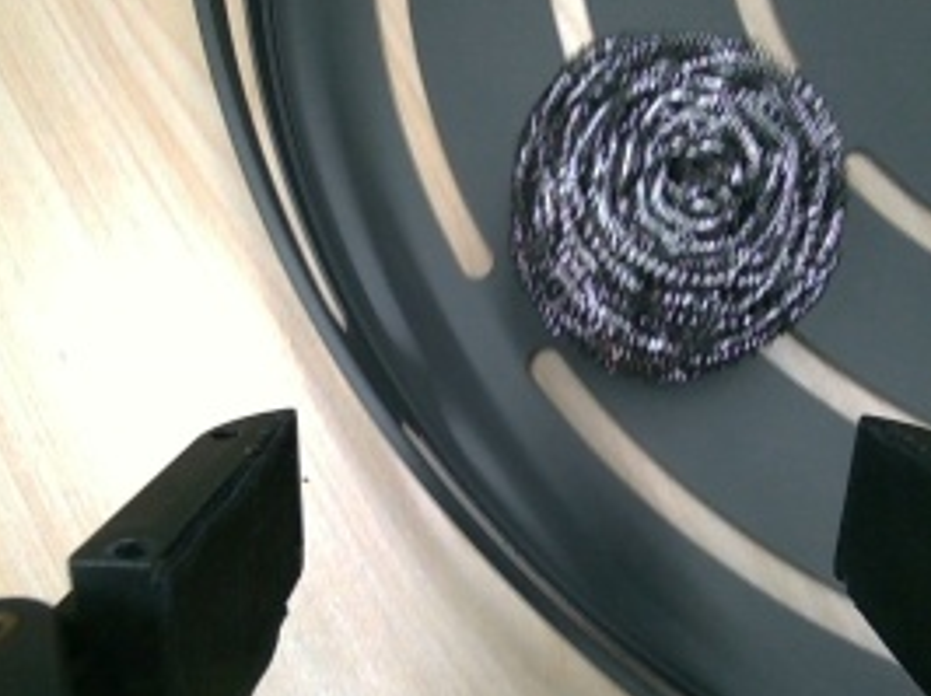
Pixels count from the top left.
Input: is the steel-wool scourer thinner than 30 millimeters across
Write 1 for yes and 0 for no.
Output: 0
